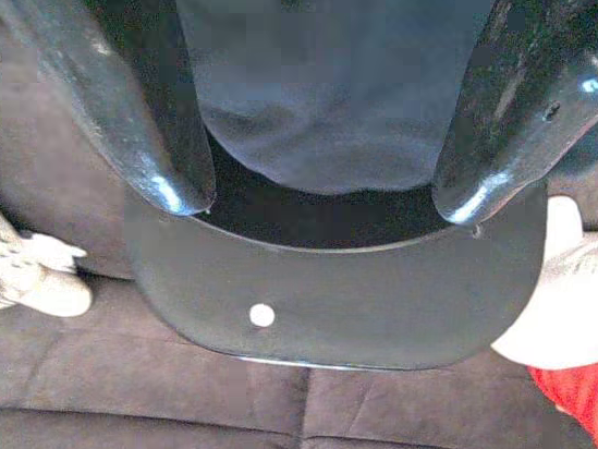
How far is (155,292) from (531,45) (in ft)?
1.332

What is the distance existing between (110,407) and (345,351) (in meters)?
0.718

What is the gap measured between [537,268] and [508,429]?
0.706 meters

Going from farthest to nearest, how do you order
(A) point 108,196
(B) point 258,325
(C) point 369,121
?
(A) point 108,196, (B) point 258,325, (C) point 369,121

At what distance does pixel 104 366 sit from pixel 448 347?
77.5 cm

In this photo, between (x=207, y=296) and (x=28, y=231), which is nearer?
(x=207, y=296)

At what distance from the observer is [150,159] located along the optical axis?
74mm

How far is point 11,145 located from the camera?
26.07 inches

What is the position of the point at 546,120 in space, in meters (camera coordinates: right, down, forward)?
(0.037, -0.016, 0.063)

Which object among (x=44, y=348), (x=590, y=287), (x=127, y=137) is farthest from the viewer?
(x=44, y=348)

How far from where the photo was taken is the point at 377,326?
1.325 ft

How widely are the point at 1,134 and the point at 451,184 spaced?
739 millimetres

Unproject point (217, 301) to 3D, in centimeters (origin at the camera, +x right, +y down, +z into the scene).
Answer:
(-7.7, 7.3, 41.4)

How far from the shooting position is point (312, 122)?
0.608 ft

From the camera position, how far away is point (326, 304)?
16.01 inches

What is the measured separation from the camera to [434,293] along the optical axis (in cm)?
40.1

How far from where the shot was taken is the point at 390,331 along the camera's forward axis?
40.3cm

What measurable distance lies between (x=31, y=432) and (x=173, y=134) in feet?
3.498

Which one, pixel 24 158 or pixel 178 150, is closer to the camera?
pixel 178 150

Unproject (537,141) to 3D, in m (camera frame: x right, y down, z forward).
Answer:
(0.037, -0.013, 0.066)

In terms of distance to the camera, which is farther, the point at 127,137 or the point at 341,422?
the point at 341,422

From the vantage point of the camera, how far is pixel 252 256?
412mm

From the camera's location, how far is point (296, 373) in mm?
939
